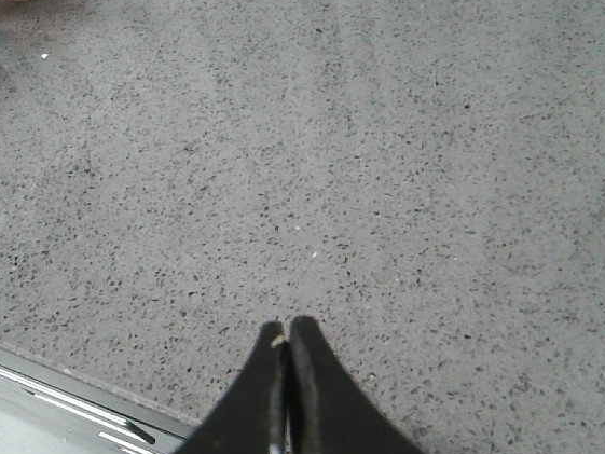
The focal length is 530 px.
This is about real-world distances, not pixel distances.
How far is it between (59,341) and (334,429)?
0.736ft

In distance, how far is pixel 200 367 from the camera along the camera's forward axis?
9.52 inches

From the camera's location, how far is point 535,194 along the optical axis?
27.4 centimetres

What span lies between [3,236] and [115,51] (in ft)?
0.561

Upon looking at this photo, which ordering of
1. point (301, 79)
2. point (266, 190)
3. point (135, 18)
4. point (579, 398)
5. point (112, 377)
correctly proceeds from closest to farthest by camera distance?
1. point (579, 398)
2. point (112, 377)
3. point (266, 190)
4. point (301, 79)
5. point (135, 18)

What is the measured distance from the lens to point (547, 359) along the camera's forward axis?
225 millimetres

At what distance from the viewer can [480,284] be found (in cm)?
24.9

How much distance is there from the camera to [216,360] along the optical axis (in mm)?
243

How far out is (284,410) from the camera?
84 millimetres

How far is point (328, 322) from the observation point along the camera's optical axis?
24.7 centimetres

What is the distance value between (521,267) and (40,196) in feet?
0.888

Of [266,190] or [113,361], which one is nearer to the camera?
[113,361]

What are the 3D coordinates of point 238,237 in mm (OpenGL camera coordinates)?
(-34, -6, -282)

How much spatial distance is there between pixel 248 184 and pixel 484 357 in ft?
0.500

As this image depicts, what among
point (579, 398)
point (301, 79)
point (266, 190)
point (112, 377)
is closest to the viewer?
point (579, 398)

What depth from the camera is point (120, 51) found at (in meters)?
0.398

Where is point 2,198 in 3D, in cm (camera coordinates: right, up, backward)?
(-18.3, 1.7, -32.1)

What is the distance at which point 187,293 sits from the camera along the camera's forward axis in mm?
266

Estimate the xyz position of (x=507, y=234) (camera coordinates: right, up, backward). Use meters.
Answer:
(0.099, -0.004, -0.262)

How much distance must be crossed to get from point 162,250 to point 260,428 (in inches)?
8.72

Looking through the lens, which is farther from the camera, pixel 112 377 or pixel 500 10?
pixel 500 10

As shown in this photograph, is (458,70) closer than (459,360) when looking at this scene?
No
